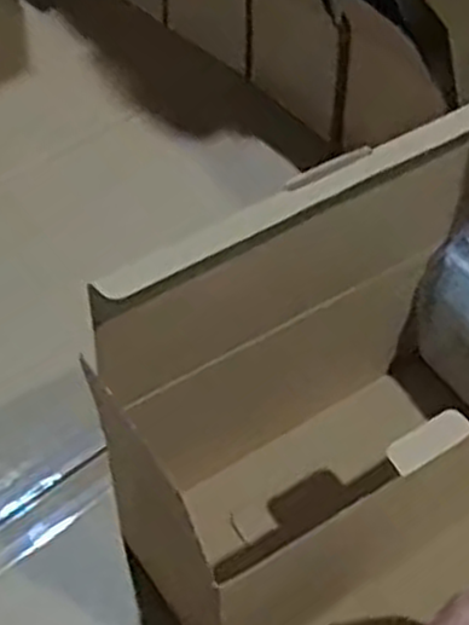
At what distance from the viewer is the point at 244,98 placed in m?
0.697

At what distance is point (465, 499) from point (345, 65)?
0.288m

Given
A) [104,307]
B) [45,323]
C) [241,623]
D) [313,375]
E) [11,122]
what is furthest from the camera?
[45,323]

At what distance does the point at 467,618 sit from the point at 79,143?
416 mm

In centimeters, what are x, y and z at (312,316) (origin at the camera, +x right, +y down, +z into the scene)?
(3.7, 0.1, 43.4)

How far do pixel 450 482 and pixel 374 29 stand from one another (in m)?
0.285

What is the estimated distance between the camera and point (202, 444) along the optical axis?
45.3 cm

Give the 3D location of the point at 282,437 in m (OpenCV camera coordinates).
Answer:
(0.025, 0.065, 0.495)

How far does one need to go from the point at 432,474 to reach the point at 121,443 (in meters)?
0.173

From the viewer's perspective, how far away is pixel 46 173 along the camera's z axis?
0.624 metres

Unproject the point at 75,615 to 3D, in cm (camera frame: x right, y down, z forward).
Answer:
(-7.2, 13.8, 43.5)

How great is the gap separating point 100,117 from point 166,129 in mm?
48

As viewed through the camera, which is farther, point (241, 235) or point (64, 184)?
point (64, 184)

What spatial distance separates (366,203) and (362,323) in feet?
0.266

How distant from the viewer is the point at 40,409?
51.2 centimetres

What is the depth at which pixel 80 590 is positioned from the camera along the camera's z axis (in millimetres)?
439

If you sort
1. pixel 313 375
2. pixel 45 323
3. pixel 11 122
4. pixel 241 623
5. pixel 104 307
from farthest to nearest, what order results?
pixel 45 323
pixel 11 122
pixel 313 375
pixel 241 623
pixel 104 307

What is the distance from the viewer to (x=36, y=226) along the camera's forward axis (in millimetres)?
637

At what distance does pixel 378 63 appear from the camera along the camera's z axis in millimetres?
598

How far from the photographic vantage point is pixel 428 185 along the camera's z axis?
0.415 meters

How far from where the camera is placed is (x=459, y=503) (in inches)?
18.77

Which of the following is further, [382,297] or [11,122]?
[11,122]

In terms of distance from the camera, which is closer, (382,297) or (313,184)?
(313,184)
